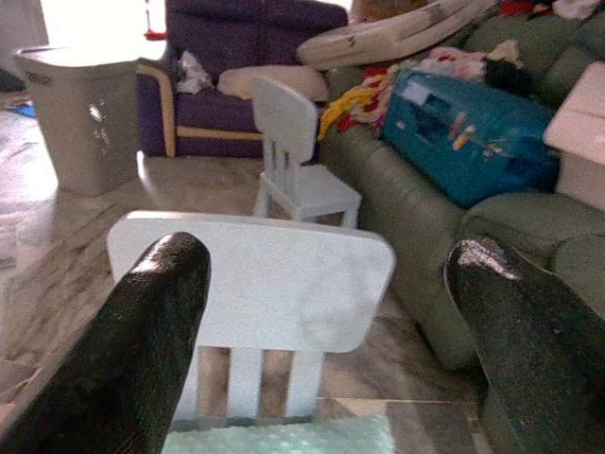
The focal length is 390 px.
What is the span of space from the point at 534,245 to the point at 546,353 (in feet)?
2.681

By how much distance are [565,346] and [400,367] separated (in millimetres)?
1135

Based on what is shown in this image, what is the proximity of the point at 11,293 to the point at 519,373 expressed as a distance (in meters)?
1.382

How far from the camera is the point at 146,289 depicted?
0.239 ft

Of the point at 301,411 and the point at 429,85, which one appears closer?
the point at 301,411

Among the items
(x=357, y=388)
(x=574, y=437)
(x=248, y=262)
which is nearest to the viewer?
(x=574, y=437)

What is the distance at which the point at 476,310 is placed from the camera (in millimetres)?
88

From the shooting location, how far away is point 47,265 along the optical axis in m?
1.226

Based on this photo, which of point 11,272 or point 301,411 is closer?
point 301,411

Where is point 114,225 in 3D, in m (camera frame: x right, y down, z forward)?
(-0.231, -0.002, 0.461)

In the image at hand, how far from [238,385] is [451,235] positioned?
0.643 metres

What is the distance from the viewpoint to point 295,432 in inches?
21.17

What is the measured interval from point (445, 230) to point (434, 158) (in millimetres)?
246

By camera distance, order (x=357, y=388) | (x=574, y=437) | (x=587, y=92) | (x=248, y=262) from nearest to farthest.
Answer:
(x=574, y=437)
(x=248, y=262)
(x=587, y=92)
(x=357, y=388)

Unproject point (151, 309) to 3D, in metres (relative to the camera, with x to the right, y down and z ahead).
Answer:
(-0.028, 0.015, 0.070)

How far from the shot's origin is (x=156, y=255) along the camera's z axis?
8.6cm

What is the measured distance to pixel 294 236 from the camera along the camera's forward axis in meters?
0.493

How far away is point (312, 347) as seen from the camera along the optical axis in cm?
55.0

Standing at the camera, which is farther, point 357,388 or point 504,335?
point 357,388

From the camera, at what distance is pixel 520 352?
0.240 ft

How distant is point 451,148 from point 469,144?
7.0 centimetres

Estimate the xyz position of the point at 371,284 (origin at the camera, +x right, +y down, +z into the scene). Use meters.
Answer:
(0.089, 0.077, 0.523)

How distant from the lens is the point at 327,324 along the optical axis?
1.764 ft
